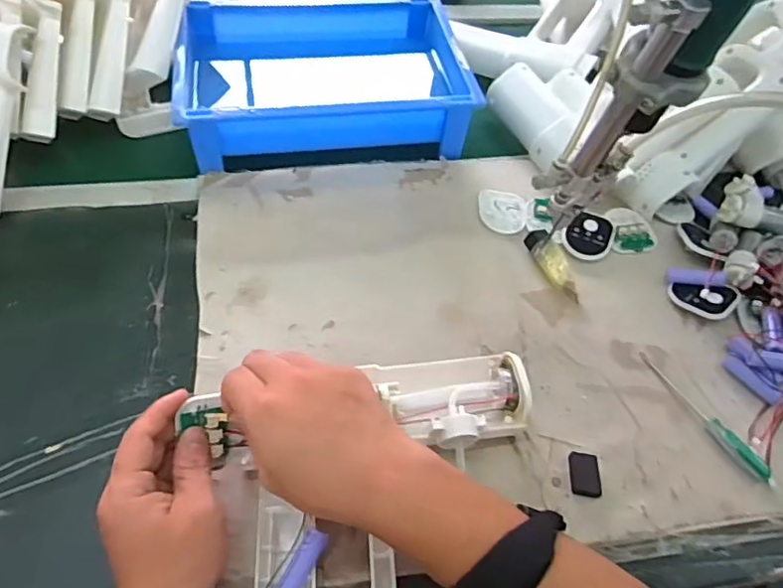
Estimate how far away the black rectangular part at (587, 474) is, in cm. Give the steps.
Endpoints: (582, 452), (587, 497)
Actual size: about 3.3 cm
Apparent size = sqrt((587 - 582)^2 + (497 - 452)^2) = 45 px
Focal length: about 590 px
Depth = focal length * actual size / apparent size = 590 * 3.3 / 45 = 43.3 cm
